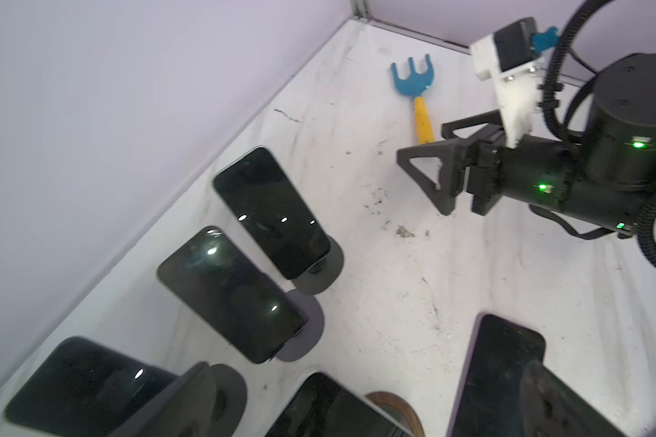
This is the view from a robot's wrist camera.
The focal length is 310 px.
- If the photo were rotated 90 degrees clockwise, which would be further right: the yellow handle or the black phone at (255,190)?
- The yellow handle
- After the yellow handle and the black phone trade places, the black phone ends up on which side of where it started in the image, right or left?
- Right
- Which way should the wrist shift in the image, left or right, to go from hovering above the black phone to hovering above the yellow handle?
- Right
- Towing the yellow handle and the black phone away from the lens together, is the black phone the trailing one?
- Yes
